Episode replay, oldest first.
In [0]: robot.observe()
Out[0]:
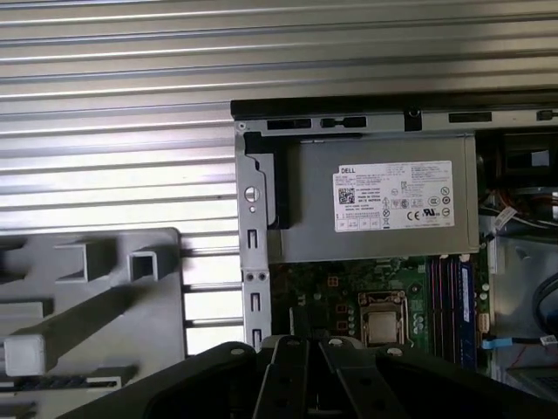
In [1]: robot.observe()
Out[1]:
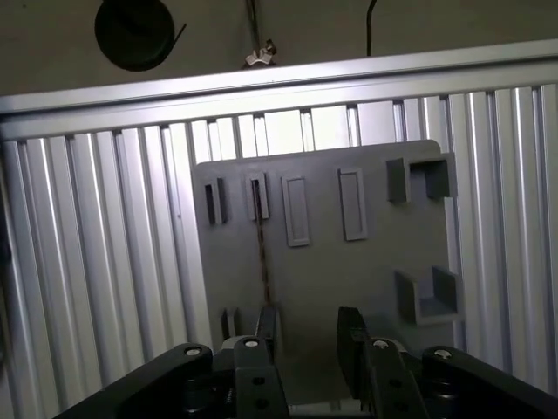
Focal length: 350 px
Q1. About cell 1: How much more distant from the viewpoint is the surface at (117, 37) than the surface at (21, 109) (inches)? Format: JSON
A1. {"result_in": 30}

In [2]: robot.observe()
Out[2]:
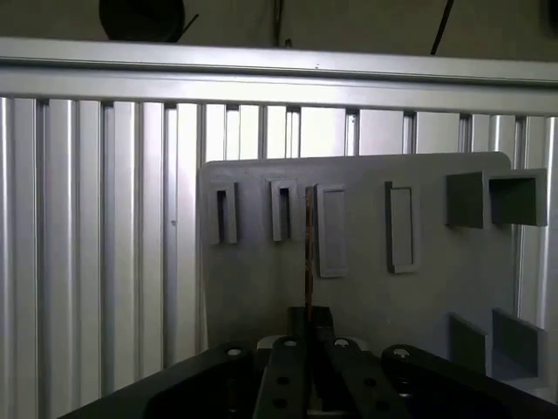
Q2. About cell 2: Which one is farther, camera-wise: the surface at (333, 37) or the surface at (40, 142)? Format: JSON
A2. {"result": "surface at (333, 37)"}

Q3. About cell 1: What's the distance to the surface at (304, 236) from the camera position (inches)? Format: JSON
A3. {"result_in": 11}

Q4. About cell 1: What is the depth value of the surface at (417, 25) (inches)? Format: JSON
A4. {"result_in": 41}

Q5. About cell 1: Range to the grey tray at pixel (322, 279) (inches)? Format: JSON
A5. {"result_in": 11}

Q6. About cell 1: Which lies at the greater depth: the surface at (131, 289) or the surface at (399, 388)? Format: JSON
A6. {"result": "surface at (131, 289)"}

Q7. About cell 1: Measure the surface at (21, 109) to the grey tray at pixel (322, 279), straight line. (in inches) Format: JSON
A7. {"result_in": 11}

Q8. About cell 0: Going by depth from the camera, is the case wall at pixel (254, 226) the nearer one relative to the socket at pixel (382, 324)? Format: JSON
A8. {"result": true}

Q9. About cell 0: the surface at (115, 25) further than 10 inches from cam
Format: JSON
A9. {"result": true}

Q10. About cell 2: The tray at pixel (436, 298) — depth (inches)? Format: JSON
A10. {"result_in": 9}

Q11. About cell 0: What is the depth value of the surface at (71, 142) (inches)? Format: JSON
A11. {"result_in": 15}

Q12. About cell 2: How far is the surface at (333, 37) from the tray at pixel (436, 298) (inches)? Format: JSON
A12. {"result_in": 39}

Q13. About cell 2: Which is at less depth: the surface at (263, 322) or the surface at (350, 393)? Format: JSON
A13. {"result": "surface at (350, 393)"}

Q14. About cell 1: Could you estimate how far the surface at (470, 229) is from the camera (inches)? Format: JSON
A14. {"result_in": 12}

